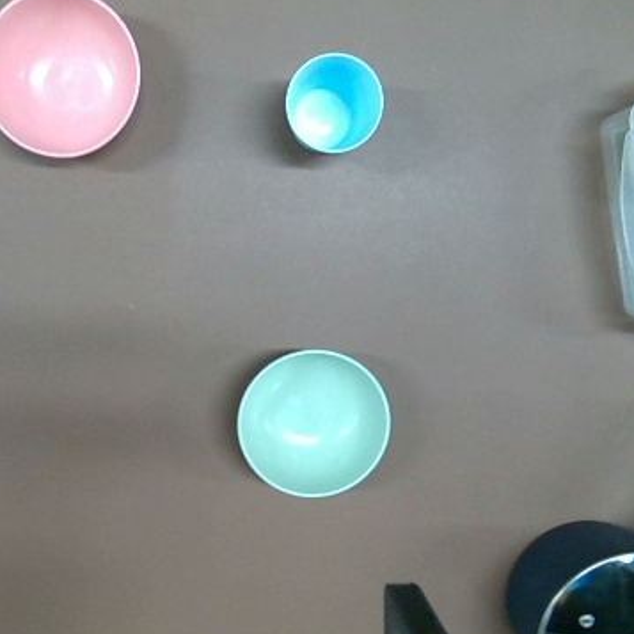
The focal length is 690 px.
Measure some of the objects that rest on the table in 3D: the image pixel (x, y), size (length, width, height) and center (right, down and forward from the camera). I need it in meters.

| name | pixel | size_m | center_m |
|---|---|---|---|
| blue cup | [334, 102] | [0.076, 0.076, 0.041] | [0.014, -0.181, 0.604] |
| mint green bowl | [313, 423] | [0.133, 0.127, 0.036] | [-0.004, 0.096, 0.640] |

